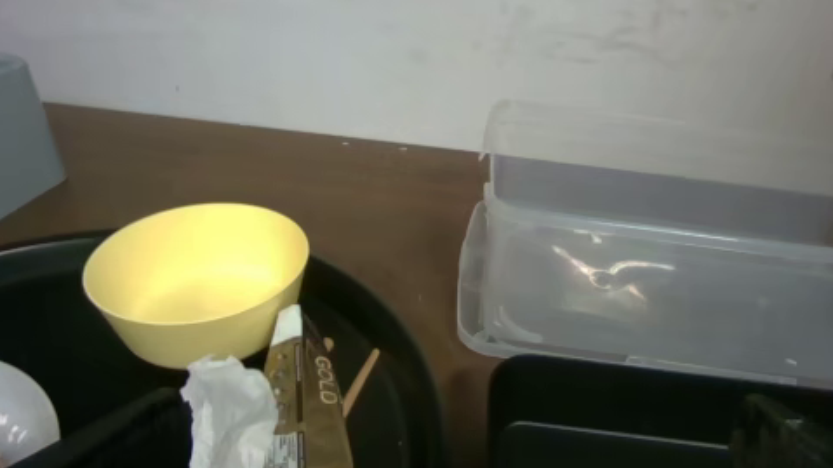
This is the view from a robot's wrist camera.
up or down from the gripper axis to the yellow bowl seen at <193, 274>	Down
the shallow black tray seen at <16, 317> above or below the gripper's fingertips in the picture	Above
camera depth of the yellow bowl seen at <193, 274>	14.6in
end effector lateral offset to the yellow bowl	Left 6.9in
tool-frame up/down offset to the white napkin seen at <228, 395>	Down 3.4in
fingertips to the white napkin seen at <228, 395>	6.2in
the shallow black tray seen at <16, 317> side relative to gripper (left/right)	Left
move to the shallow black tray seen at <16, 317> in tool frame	Left 10.6in; down 5.0in; forward 8.2in
